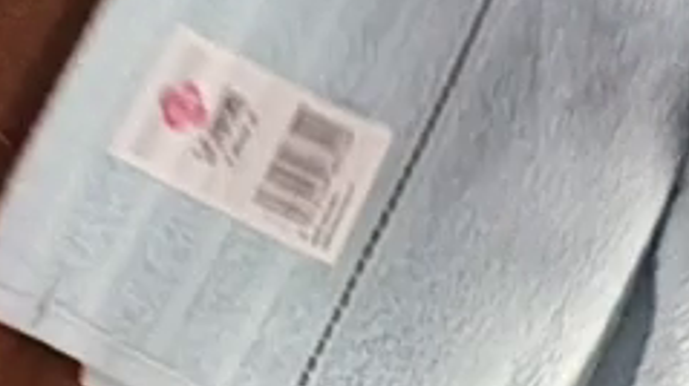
the barcode tag seen at (x=226, y=133) how wide
(Unit: inches)
Answer:
1.1
What is the longest measurement of the barcode tag seen at (x=226, y=133) (inches)?
Answer:
1.9
What's the as-the-crow-flies distance from the towel seen at (x=361, y=205) to the barcode tag seen at (x=226, y=133) (inches)?
Answer:
1.2
